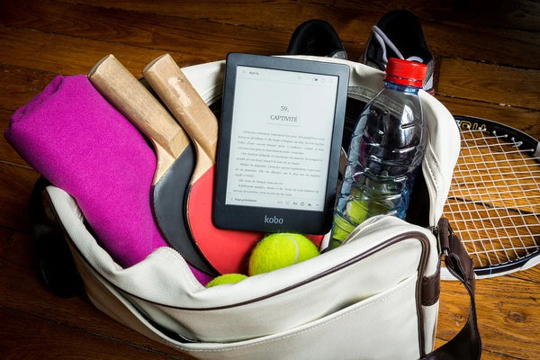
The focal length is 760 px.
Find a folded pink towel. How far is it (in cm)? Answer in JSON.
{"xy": [93, 163], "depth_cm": 66.8}
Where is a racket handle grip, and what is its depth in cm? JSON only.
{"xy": [184, 102], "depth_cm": 69.7}
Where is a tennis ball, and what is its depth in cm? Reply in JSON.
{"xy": [280, 252], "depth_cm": 71.4}
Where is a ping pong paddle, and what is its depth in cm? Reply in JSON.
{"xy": [166, 152], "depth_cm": 71.8}
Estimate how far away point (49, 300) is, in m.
0.837
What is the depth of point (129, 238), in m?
0.687
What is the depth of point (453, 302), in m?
0.823
